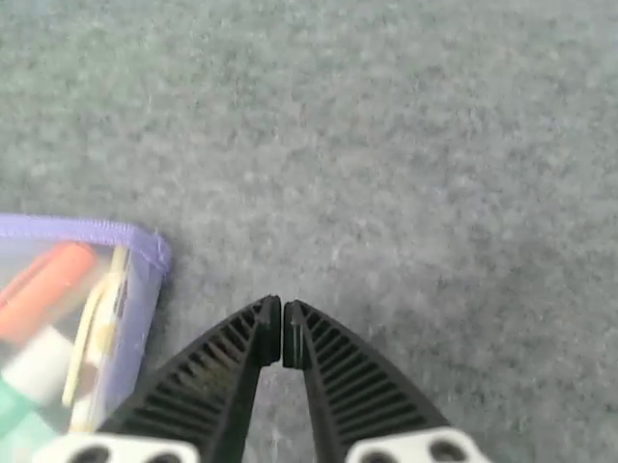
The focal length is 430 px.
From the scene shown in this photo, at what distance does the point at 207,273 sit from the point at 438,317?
99 mm

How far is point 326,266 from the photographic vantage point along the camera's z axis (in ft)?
0.623

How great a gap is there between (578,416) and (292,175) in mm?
157

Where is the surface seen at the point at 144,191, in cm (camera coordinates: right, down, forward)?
(-8.3, -1.9, 20.8)

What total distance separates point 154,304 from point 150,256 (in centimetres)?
2.0

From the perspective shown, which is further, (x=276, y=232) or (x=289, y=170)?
(x=289, y=170)

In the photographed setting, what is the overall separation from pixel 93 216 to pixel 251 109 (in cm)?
9.8

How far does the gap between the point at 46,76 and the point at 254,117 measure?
0.122 m

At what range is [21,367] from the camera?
16.3cm

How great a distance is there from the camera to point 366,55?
0.264m

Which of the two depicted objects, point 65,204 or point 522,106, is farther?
point 522,106

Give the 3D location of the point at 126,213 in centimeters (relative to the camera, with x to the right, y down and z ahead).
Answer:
(-8.8, -0.8, 20.1)

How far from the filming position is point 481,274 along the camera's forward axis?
0.192 metres

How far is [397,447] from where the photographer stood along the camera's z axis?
76 mm

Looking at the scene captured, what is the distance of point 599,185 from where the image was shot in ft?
0.725

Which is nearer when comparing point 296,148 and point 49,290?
point 49,290

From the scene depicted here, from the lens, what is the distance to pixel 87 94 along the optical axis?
0.240 meters

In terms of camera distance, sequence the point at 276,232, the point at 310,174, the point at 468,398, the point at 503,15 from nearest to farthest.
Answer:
1. the point at 468,398
2. the point at 276,232
3. the point at 310,174
4. the point at 503,15

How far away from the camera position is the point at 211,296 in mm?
182

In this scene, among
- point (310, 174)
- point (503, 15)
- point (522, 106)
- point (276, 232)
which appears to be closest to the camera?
point (276, 232)

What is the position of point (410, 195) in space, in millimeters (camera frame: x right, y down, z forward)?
(45, -18, 213)

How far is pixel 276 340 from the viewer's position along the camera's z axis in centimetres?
12.1
